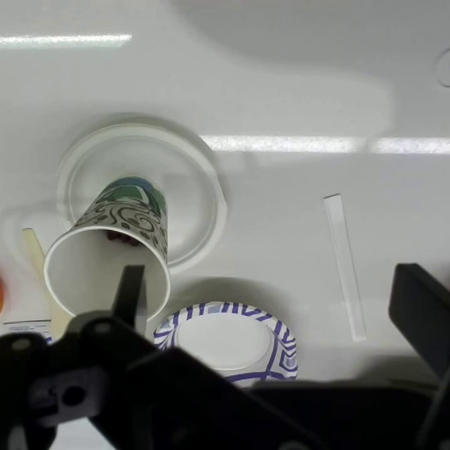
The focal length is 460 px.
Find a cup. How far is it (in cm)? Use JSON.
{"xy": [99, 242], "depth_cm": 39.6}
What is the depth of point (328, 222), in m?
0.410
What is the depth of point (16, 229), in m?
0.441
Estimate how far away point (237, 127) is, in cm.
37.1
